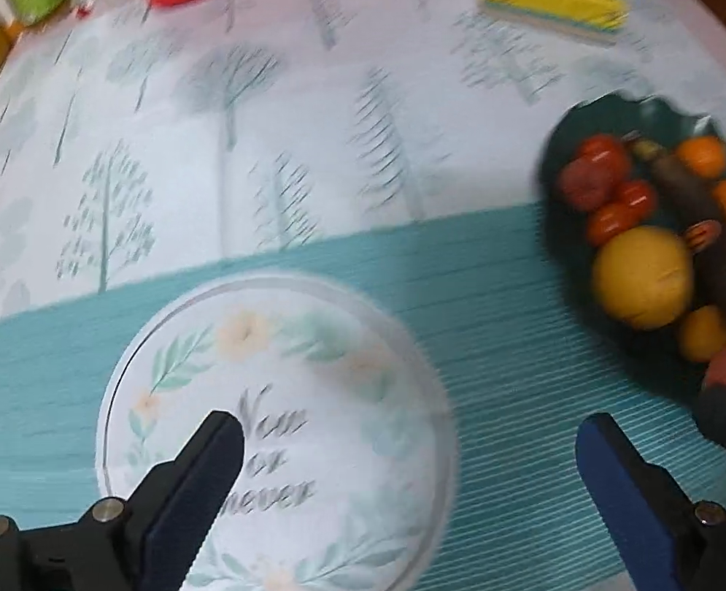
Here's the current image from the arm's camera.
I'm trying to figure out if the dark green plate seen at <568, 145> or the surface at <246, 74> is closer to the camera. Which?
dark green plate seen at <568, 145>
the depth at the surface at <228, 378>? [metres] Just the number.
0.232
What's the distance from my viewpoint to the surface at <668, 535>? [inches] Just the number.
2.3
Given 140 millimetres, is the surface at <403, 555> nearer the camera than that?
Nope
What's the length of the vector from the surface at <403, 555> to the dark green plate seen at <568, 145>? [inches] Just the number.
10.2
